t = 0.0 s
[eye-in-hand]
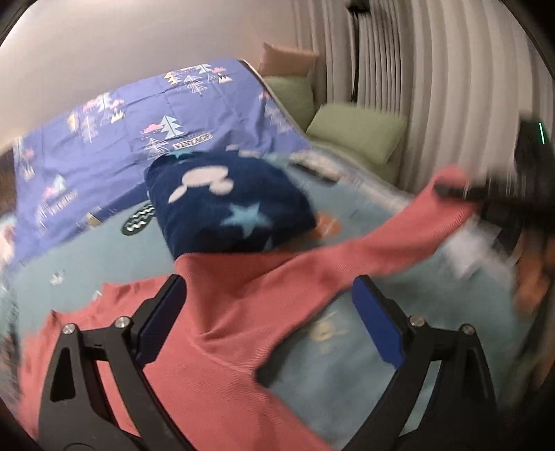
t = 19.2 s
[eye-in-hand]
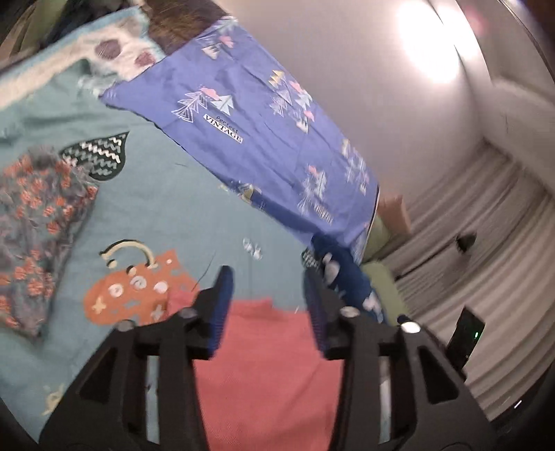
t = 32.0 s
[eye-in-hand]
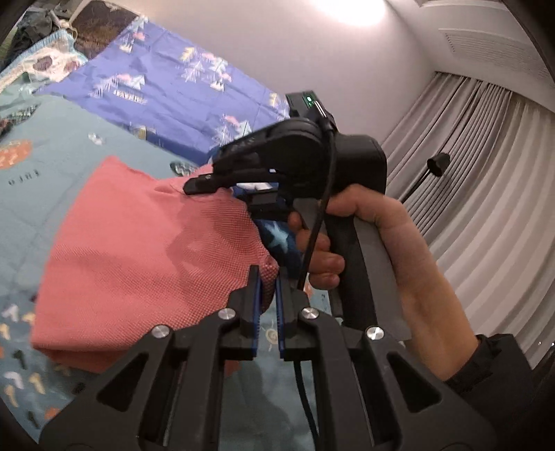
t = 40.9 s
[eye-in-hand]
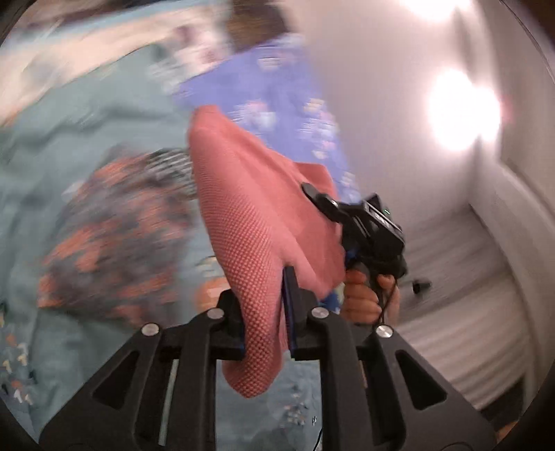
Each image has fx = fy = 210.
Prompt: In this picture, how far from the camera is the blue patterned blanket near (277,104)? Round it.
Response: From the viewpoint of this photo, the blue patterned blanket near (277,104) is 38 in away.

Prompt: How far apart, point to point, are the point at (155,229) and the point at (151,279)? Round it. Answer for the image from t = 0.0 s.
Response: The Euclidean distance from the point at (155,229) to the point at (151,279) measures 5 in.

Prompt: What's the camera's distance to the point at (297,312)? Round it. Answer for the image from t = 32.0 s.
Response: The z-distance from the camera to the point at (297,312) is 3 in.

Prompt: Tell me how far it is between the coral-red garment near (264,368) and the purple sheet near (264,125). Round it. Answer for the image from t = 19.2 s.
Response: A straight line from the coral-red garment near (264,368) to the purple sheet near (264,125) would be 35 in long.

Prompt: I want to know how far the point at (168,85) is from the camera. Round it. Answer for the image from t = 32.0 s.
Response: Along the camera's viewing axis, the point at (168,85) is 31 in out.

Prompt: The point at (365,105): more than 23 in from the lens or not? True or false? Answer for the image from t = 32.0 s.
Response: true

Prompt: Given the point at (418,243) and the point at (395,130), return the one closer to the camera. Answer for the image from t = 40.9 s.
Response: Out of the point at (418,243) and the point at (395,130), closest to the camera is the point at (395,130).

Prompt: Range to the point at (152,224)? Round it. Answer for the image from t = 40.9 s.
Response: Seen from the camera, the point at (152,224) lies at a depth of 12 in.

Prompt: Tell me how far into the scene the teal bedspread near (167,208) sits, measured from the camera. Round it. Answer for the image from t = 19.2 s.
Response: Seen from the camera, the teal bedspread near (167,208) lies at a depth of 13 in.

